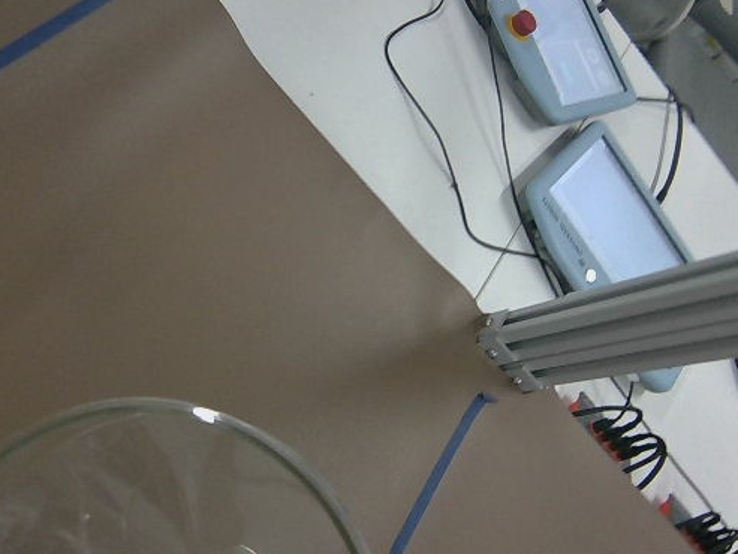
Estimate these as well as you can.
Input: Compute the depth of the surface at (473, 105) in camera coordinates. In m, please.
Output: 0.82 meters.
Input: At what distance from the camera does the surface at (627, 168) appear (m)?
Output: 0.88 meters.
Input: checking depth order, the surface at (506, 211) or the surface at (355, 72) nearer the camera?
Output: The surface at (355, 72).
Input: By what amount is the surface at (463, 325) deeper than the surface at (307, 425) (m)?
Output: 0.13 meters.
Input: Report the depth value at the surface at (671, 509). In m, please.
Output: 0.76 meters.
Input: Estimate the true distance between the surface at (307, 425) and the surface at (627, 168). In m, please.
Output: 0.61 meters.
